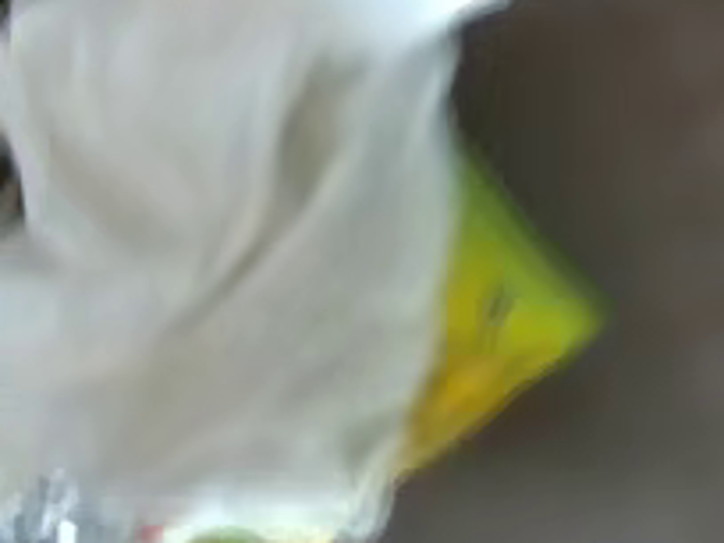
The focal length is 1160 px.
(1) Checking: how far is the spot at (676,289) from my camera right now?
Solution: The z-distance from the camera to the spot at (676,289) is 20.9 cm.
(2) Estimate the real-world distance between the spot at (317,133) and the spot at (62,58).
Solution: The distance from the spot at (317,133) to the spot at (62,58) is 4.5 cm.
(3) If I'm looking through this camera, how far away is the spot at (317,133)?
Solution: From the viewpoint of this photo, the spot at (317,133) is 19.7 cm away.
